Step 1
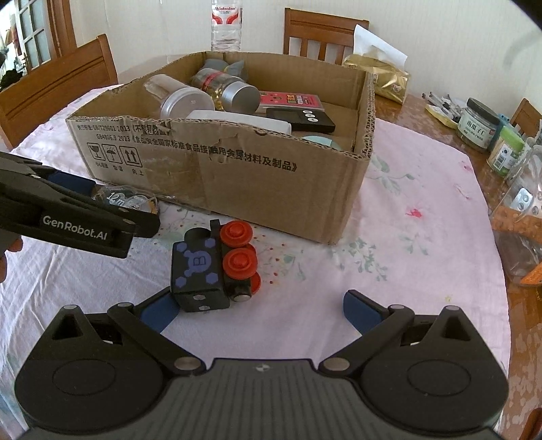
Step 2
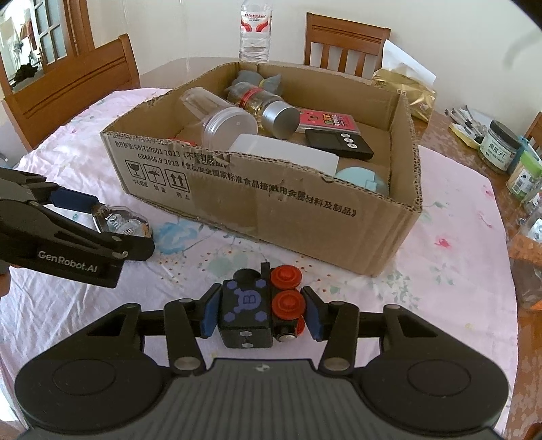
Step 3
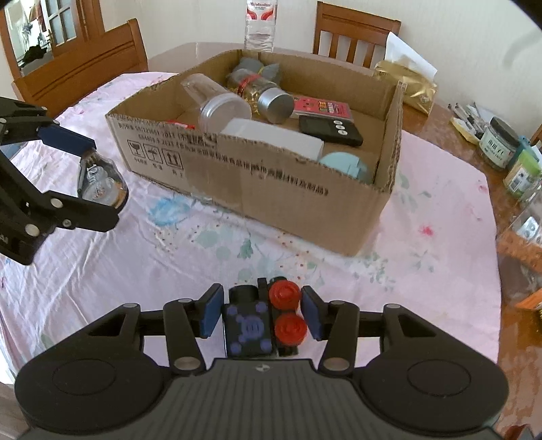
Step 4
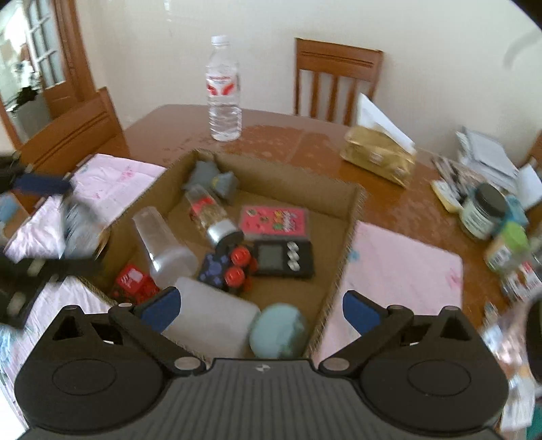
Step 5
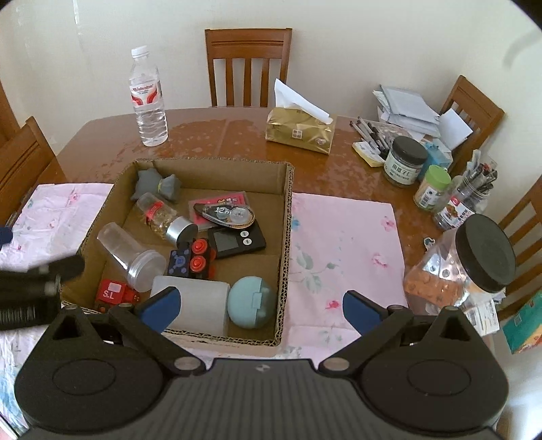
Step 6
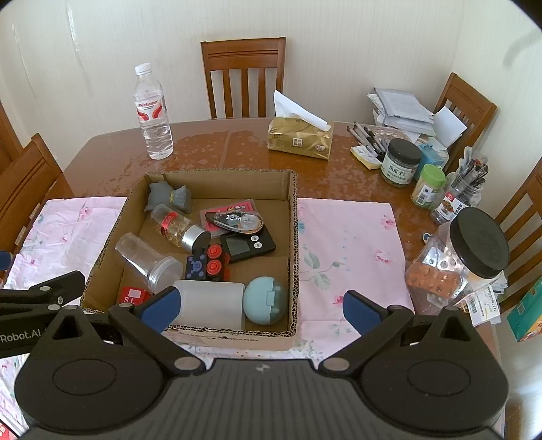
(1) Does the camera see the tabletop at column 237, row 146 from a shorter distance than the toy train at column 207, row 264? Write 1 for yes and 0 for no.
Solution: 0
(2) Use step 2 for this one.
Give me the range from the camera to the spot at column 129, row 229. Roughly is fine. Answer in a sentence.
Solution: The range from the camera to the spot at column 129, row 229 is 19 cm.
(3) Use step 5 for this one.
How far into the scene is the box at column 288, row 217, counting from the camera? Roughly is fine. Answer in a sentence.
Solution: The range from the camera to the box at column 288, row 217 is 28 cm.
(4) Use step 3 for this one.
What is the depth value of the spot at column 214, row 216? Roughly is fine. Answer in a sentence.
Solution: Looking through the camera, the spot at column 214, row 216 is about 21 cm away.
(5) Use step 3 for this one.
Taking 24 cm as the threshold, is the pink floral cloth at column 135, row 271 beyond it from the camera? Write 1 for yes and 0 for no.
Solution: 0
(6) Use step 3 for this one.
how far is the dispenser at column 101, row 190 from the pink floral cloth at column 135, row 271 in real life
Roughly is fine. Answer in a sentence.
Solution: The vector from the pink floral cloth at column 135, row 271 to the dispenser at column 101, row 190 has a length of 7 cm.
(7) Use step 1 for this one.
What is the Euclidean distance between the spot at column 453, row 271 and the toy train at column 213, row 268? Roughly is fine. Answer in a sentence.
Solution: As the crow flies, the spot at column 453, row 271 to the toy train at column 213, row 268 is 19 cm.
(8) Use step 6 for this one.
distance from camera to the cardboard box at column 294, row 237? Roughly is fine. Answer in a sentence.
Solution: The cardboard box at column 294, row 237 appears at a camera distance of 29 cm.
